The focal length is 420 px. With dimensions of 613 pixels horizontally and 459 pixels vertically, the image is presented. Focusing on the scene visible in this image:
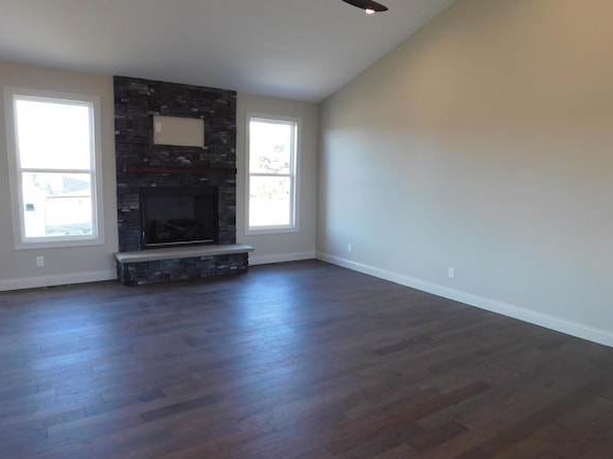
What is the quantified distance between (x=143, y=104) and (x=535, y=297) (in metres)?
5.18

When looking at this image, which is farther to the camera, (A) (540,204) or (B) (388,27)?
(B) (388,27)

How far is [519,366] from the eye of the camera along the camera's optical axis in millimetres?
3173

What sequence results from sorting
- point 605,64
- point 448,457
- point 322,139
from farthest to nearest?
1. point 322,139
2. point 605,64
3. point 448,457

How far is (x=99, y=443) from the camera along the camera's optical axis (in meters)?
2.16

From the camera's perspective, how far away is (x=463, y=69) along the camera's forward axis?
465cm

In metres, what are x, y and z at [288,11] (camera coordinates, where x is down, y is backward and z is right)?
(-2.30, -4.44, -0.19)

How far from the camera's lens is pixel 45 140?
508cm

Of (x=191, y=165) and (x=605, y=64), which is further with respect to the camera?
(x=191, y=165)

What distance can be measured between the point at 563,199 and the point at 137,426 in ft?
12.8

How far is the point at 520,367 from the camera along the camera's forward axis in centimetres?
316

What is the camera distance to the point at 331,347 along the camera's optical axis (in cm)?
346

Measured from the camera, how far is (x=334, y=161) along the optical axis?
674 centimetres

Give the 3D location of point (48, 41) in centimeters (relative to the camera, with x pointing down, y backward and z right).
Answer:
(-195, -440, -266)

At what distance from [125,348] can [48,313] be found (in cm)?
136

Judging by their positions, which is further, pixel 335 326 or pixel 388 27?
pixel 388 27

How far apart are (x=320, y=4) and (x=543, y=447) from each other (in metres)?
4.30

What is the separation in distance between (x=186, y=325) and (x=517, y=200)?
11.5 feet

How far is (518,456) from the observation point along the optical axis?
2.10m

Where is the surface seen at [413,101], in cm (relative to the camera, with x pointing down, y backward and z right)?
(-162, -526, 135)

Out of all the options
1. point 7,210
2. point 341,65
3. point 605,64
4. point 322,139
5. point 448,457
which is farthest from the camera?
point 322,139

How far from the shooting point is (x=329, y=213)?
695cm

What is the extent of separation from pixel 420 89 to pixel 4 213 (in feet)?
16.8
